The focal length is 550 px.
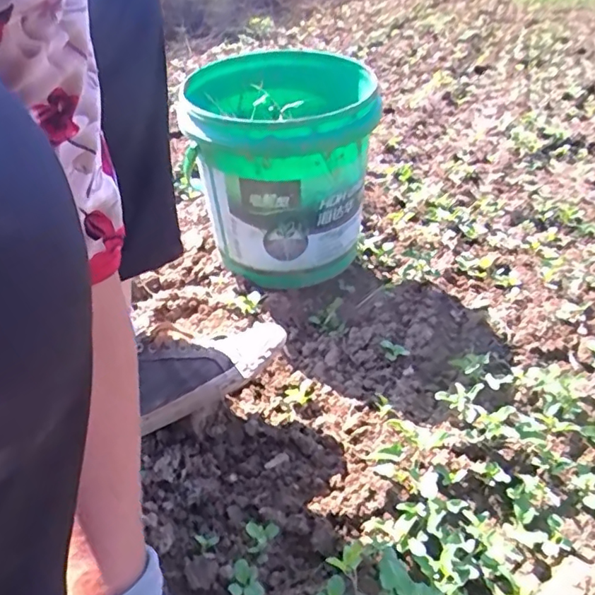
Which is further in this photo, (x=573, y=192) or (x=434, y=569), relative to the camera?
(x=573, y=192)

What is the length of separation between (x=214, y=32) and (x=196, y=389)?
2078mm

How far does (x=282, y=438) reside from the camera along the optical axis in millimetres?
571

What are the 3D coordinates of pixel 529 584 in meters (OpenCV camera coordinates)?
(0.208, 0.257, 0.489)

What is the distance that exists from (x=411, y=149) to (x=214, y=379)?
3.217 ft

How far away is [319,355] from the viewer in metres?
0.688

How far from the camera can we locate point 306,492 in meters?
0.516

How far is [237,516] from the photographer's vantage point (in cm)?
49.9

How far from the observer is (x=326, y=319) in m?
0.750

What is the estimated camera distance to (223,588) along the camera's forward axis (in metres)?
0.445

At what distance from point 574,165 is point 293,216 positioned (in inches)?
32.91

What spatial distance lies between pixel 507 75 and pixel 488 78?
10.1 centimetres

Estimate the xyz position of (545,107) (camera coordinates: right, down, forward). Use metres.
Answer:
(0.687, -0.527, 1.519)

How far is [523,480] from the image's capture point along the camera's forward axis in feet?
1.726

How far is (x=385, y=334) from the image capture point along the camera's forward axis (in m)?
0.713

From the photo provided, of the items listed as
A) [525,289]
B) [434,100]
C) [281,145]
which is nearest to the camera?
[281,145]

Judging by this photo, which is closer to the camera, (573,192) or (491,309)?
(491,309)

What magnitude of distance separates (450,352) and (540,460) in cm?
16.9

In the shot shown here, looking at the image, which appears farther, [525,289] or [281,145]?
[525,289]

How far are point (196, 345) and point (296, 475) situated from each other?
0.159m

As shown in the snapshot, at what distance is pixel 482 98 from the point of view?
1.524 metres

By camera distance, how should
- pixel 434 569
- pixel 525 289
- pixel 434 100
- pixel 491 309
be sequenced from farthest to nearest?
pixel 434 100 > pixel 525 289 > pixel 491 309 > pixel 434 569

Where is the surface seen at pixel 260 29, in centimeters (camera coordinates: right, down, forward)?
(-15.6, -112.5, 229.5)
